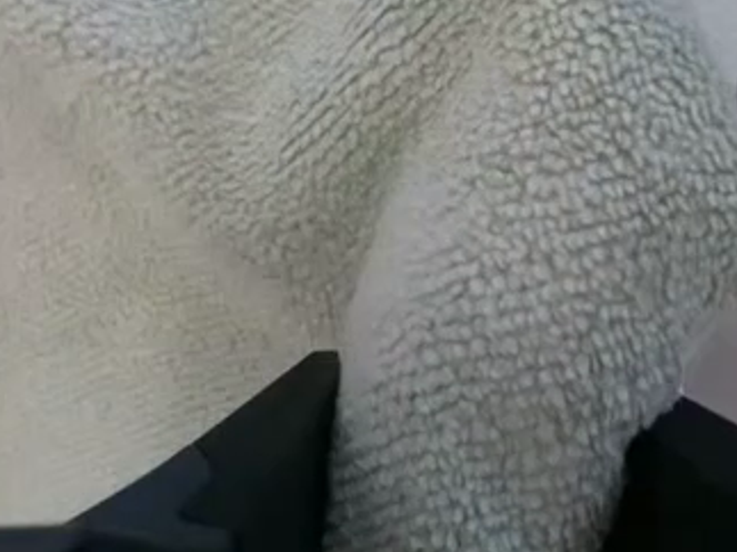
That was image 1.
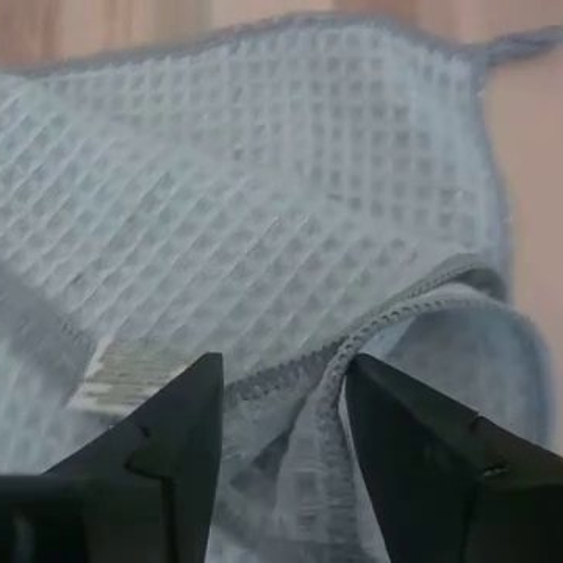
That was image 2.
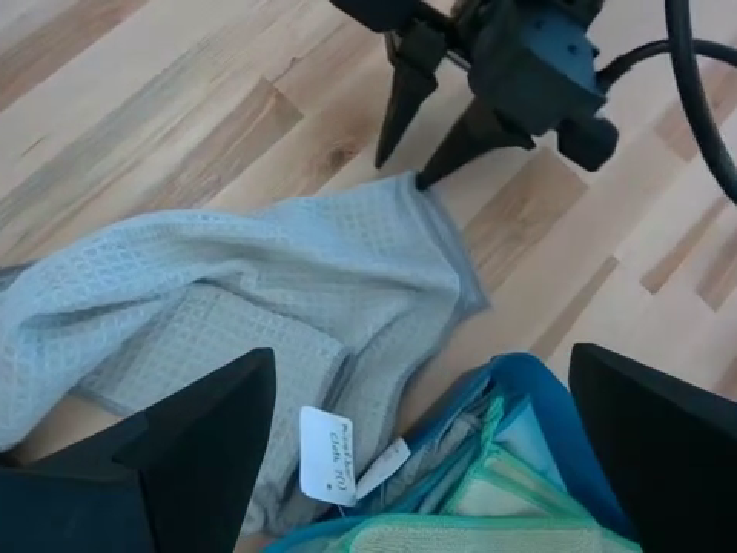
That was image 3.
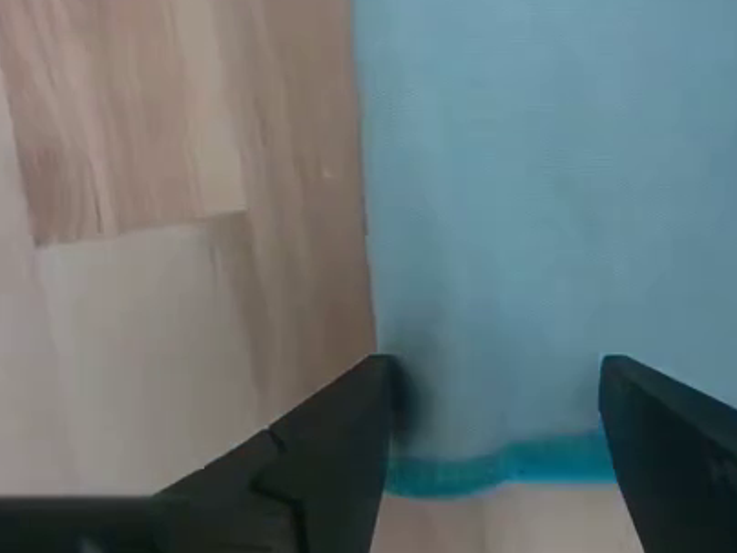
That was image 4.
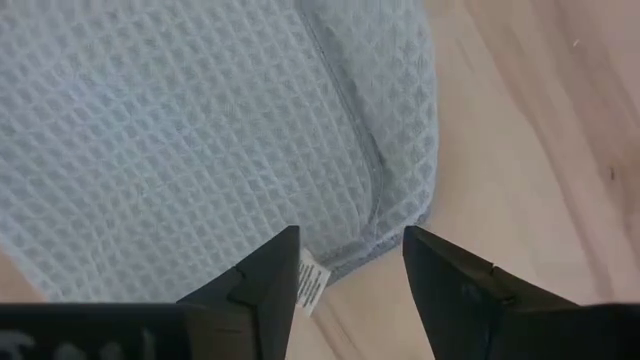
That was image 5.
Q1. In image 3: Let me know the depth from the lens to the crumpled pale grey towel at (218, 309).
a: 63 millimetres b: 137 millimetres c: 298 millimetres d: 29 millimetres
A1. c

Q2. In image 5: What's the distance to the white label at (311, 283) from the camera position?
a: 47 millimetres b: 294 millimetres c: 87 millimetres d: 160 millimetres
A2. d

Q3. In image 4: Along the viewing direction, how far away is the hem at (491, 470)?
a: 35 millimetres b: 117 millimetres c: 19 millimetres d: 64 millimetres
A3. b

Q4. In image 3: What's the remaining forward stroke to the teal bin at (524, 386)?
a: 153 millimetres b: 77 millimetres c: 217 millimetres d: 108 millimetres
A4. a

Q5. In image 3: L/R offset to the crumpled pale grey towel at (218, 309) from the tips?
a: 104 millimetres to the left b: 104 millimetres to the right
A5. a

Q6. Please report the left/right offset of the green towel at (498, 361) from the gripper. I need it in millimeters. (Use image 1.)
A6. 3 millimetres to the right.

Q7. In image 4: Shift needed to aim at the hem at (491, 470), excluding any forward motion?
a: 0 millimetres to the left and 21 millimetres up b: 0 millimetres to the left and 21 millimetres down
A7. b

